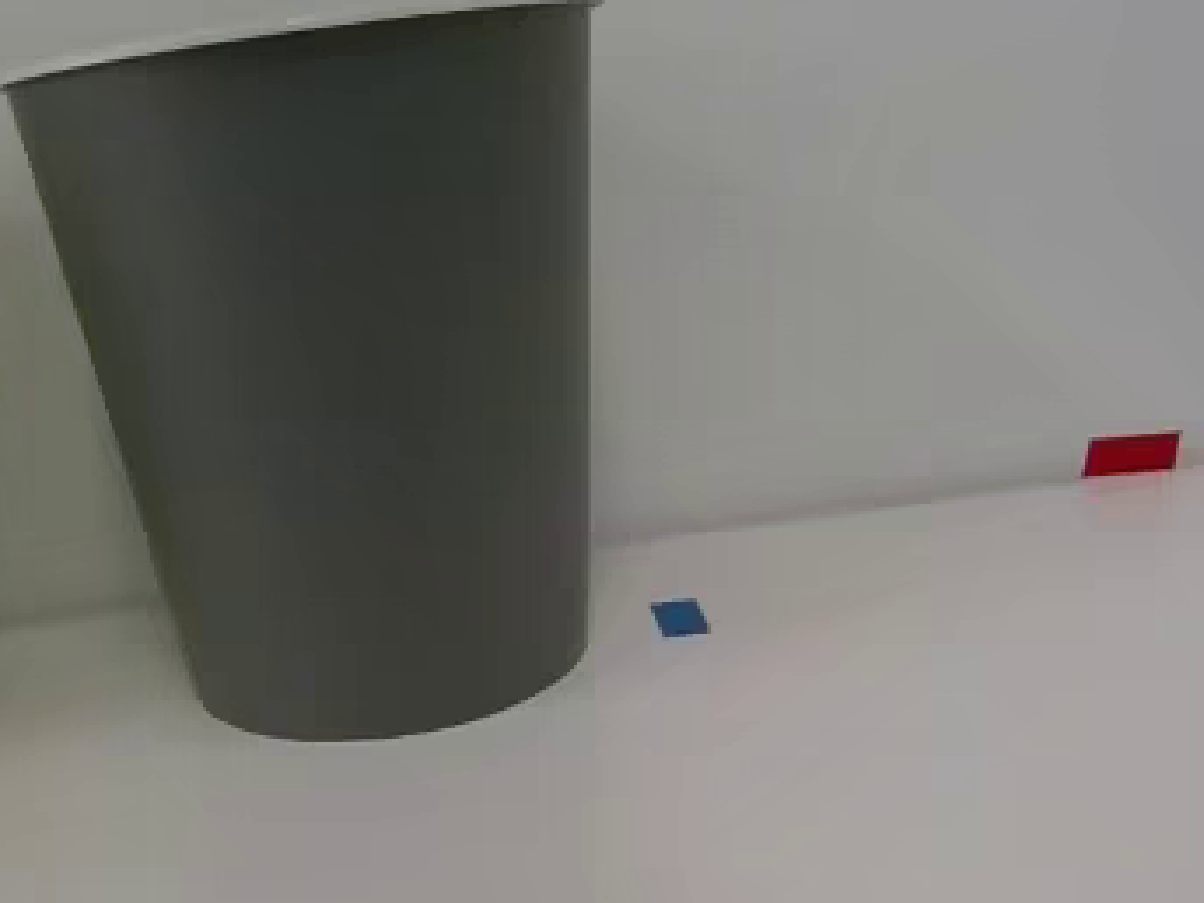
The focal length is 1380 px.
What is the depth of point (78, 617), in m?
0.65
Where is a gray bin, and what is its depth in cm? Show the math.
Pixel: (341, 351)
Opposite edges: (298, 28), (392, 732)
Size in the image = sqrt((392 - 298)**2 + (732 - 28)**2) = 710 px
Physical size ~ 22.5 cm
Distance from the camera = focal length * physical size / size in the image = 1380 * 22.5 / 710 = 43.7 cm
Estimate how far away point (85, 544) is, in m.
0.64
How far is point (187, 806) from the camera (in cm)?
45.0
